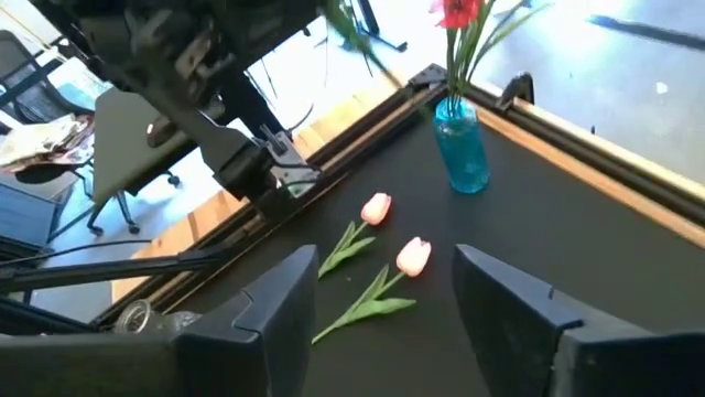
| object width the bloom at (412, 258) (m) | 0.03 |
